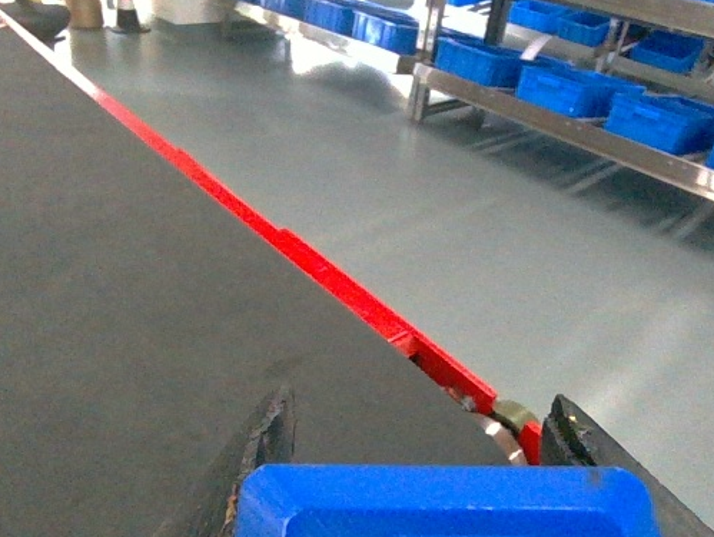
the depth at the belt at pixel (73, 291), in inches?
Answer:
22.3 inches.
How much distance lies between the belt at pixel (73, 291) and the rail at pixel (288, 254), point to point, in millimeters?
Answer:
About 224 millimeters apart.
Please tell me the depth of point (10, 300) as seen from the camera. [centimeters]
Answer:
The depth is 54.3 centimeters.
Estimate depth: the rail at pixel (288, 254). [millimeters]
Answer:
It's 665 millimeters away.
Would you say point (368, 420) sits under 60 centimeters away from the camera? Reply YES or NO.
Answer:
YES
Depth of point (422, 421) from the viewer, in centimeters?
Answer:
Somewhere near 46.4 centimeters.
